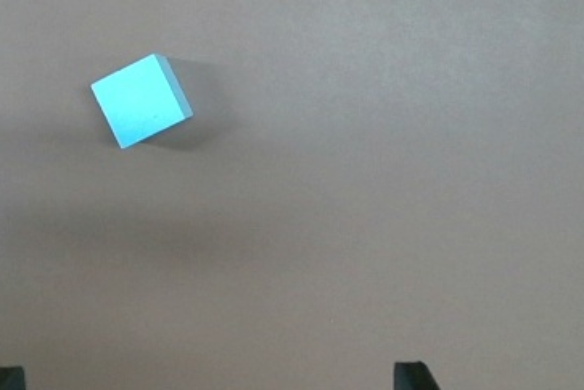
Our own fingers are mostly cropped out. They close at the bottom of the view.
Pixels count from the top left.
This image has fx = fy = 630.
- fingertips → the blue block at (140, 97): 14.4 inches
